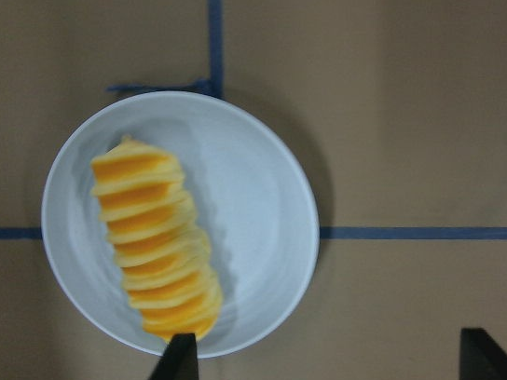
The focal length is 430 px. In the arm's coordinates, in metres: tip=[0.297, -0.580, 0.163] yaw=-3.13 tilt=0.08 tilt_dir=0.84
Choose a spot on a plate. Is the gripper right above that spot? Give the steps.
Plate: pixel (249, 186)
Spot straight below the gripper: (322, 221)
Gap right in the image ≈ -0.054 m
Gap up in the image ≈ 0.029 m
Image right, in the arm's axes = (cos(yaw), sin(yaw)) = (cos(-3.13), sin(-3.13)) = (-1.000, -0.012)
Image up, in the arm's axes = (-sin(yaw), cos(yaw)) = (0.012, -1.000)
Move = gap right × image right + gap up × image up = -0.054 × (-1.000, -0.012) + 0.029 × (0.012, -1.000) = (0.054, -0.028) m
New position = tip + move = (0.297, -0.580) + (0.054, -0.028) = (0.351, -0.608) m
Length of the move = √(0.054² + (-0.028)²) = 0.061 m
Lined up (within 0.02 m)? 0.061 ≥ 0.02, so no
